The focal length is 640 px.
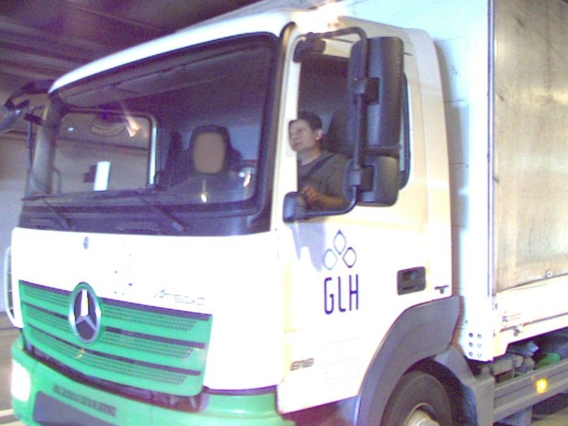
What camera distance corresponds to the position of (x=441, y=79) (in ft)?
12.2

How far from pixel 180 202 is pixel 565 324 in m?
3.58

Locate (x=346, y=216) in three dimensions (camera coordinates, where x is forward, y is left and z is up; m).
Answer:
(2.99, -0.26, -0.02)

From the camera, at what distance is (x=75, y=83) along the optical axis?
4160 millimetres

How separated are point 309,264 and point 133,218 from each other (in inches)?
42.5

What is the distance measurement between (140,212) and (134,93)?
0.91m

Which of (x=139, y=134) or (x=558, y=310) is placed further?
(x=139, y=134)

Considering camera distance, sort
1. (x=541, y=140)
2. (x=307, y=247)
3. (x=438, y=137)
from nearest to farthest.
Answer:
(x=307, y=247) < (x=438, y=137) < (x=541, y=140)

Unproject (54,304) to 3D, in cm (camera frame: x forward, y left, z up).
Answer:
(402, 150, -58)

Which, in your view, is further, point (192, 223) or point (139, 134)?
point (139, 134)

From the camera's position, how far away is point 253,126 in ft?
15.8

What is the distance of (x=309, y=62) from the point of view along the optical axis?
9.64 ft

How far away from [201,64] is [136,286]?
3.82 feet

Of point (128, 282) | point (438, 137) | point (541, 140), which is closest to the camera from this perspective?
point (128, 282)

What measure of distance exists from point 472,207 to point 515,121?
0.51 m

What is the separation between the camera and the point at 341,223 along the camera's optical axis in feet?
10.00

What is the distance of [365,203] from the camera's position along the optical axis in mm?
2989

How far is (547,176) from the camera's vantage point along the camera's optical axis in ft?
14.0

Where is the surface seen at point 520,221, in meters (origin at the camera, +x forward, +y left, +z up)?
(3.99, -1.29, -0.05)

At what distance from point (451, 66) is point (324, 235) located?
1634 millimetres

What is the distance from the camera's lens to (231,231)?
9.50 ft

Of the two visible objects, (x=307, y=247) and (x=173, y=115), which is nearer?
(x=307, y=247)

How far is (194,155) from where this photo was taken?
4.90 meters
